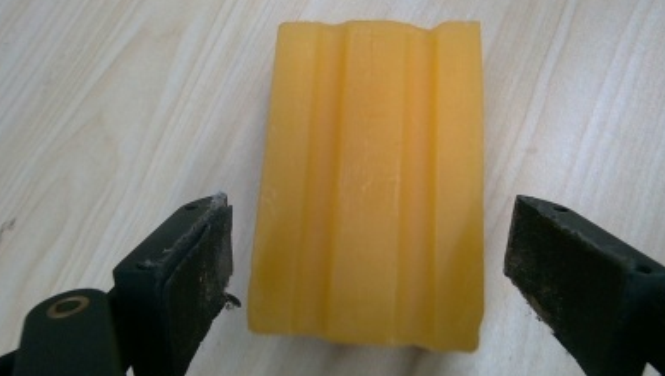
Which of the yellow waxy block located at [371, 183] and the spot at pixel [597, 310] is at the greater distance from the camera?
The yellow waxy block located at [371, 183].

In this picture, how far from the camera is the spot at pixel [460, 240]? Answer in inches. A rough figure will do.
4 in.

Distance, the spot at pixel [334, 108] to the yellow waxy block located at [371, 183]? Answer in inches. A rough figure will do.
1 in.

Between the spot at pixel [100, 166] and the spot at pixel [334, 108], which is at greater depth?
The spot at pixel [100, 166].

